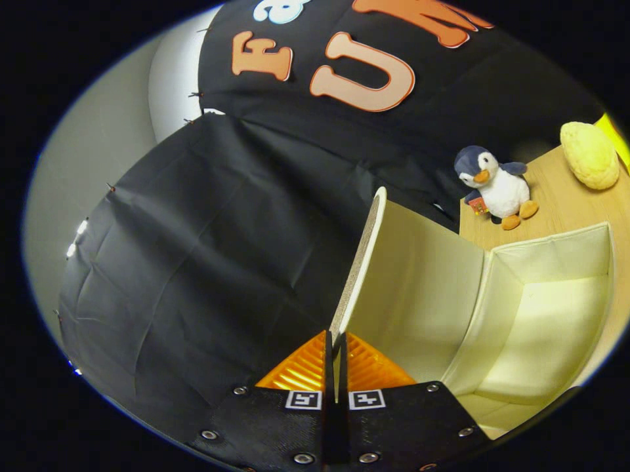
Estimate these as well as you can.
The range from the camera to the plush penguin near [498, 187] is 0.326 m.
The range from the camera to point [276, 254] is 0.701 m.
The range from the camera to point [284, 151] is 0.849 m.
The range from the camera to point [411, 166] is 0.779 m.
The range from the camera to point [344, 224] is 0.813 m.
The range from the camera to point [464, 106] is 0.388 m.
